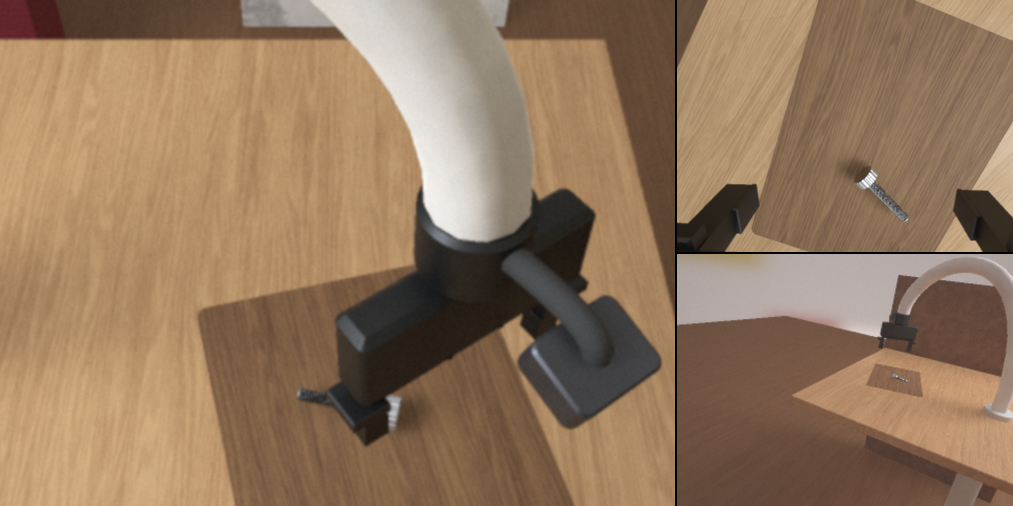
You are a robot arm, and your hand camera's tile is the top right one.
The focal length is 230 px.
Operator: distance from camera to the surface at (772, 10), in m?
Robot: 0.207 metres or so.
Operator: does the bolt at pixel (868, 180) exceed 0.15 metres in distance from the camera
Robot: yep
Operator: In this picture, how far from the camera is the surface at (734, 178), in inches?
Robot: The depth is 10.2 inches.
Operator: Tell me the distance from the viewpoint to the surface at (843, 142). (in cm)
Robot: Approximately 23.7 centimetres.
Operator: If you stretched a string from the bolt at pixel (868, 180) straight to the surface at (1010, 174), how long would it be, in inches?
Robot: ~6.0 inches
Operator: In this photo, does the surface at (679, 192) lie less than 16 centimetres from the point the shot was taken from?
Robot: nope
